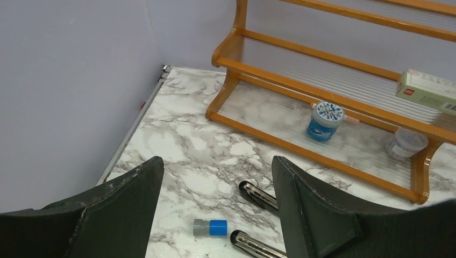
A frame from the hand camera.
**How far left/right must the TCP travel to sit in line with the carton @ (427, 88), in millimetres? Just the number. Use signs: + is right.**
357

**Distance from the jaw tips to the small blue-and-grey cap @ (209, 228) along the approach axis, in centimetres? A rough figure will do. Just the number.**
5

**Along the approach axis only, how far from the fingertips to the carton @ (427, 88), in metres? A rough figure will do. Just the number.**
0.23

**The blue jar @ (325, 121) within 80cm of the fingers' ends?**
Yes.

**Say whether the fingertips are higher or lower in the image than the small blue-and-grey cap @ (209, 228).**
Higher.

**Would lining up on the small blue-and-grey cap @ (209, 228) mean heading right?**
No.

